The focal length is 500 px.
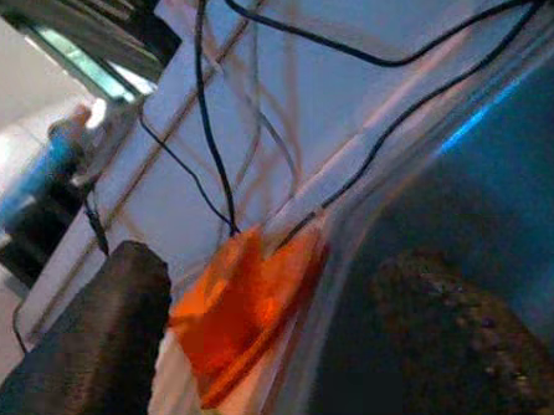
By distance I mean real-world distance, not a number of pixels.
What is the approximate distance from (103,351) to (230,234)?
0.514 m

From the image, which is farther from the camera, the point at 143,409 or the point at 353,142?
the point at 353,142

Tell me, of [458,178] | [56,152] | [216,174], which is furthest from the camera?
[56,152]

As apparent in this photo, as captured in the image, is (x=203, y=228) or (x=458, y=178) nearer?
(x=458, y=178)

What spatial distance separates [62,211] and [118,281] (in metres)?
0.790

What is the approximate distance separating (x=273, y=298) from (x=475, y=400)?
1.195 ft

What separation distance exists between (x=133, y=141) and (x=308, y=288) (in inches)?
12.08

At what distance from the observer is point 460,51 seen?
1.492 feet

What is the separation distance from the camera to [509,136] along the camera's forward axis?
1.284 ft

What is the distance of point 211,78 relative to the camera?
52.9 cm

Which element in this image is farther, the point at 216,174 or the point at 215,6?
the point at 216,174

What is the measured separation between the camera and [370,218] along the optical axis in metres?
0.426

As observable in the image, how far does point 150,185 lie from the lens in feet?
2.066

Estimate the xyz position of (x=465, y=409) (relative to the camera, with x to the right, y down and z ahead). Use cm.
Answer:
(2.6, 2.8, 6.9)

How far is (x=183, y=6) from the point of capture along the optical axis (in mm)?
504

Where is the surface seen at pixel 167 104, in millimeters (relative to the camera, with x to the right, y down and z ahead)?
(-123, -115, 548)

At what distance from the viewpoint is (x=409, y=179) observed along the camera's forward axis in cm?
42.4

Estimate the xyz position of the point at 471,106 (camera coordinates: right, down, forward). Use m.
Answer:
(0.154, -0.080, 0.404)

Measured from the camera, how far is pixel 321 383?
11.53 inches

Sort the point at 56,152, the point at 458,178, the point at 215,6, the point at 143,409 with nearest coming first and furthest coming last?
the point at 143,409 → the point at 458,178 → the point at 215,6 → the point at 56,152

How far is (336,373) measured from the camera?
304mm

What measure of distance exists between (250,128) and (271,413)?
1.120ft

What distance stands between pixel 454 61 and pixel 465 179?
0.119 meters
